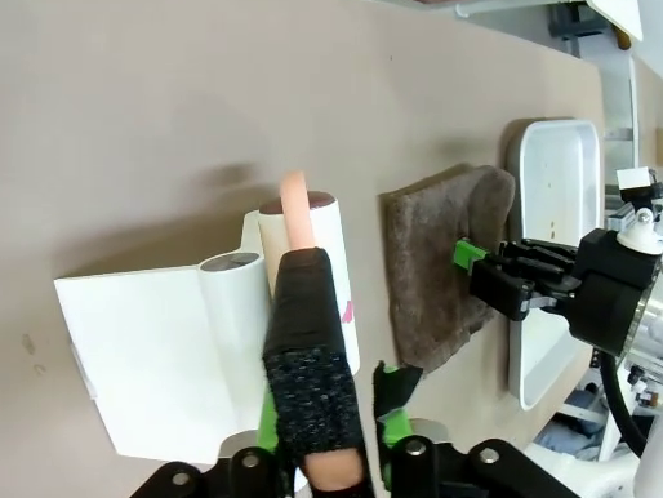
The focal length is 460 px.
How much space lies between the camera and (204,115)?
0.244 metres

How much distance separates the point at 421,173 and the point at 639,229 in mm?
180

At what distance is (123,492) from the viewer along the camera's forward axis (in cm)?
22.7

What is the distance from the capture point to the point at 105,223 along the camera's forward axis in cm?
21.3

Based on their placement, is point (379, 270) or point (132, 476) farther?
point (379, 270)

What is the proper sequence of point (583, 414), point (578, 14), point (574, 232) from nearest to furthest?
point (574, 232) < point (583, 414) < point (578, 14)

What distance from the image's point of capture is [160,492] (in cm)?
8.8

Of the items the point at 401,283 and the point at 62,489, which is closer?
the point at 62,489

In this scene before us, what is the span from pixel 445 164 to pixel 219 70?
0.228 meters

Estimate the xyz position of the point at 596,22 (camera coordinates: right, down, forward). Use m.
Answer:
(1.944, -1.722, 2.802)

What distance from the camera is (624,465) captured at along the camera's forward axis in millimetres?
726

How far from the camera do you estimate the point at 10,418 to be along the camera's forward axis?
0.183 metres

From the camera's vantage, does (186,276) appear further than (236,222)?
No

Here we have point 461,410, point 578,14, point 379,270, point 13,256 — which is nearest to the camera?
point 13,256

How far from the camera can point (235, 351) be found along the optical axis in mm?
170

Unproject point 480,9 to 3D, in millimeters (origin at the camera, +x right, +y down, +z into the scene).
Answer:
(447, -736, 1249)

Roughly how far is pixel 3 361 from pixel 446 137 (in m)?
0.374

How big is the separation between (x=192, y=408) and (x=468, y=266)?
0.263m

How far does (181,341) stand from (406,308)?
0.213 metres

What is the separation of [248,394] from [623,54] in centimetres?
384.8

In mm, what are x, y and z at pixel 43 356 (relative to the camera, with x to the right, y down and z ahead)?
(-142, 50, 195)

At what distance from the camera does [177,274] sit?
0.184 metres

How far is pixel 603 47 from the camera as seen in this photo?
297.4 cm
